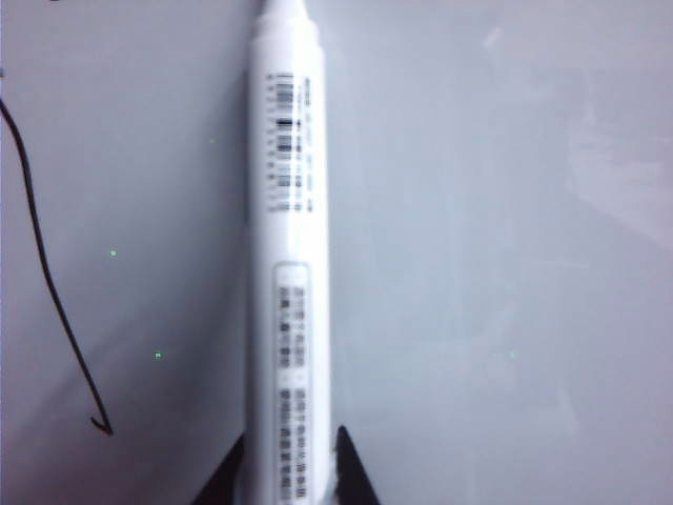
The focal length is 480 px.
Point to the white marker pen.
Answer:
[287,263]

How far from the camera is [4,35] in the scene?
4.46 inches
